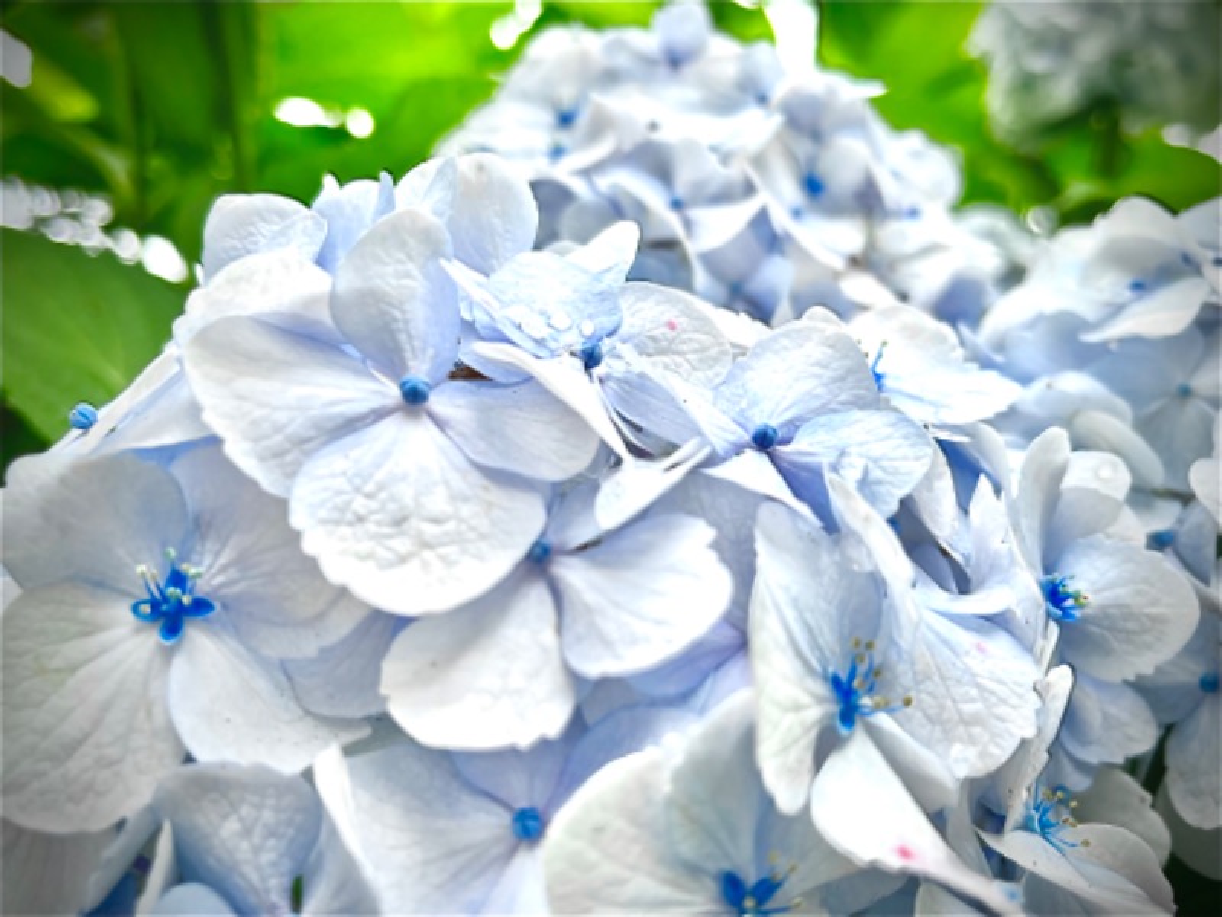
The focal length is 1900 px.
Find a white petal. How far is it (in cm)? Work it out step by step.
Location: (795, 648)
Edges: (788, 813), (798, 520)
Size in the image = √((798 - 788)² + (813 - 520)²) = 293 px
Real size ≈ 2.5 cm
Distance from the camera = focal length × real size / size in the image = 1900 × 2.5 / 293 = 16.2 cm
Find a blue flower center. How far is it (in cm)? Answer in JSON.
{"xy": [860, 690], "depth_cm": 16.4}
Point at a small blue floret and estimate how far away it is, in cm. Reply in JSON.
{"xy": [171, 599], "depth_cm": 16.4}
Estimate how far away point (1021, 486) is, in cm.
19.1
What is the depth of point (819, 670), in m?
0.16
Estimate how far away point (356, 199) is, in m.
0.19
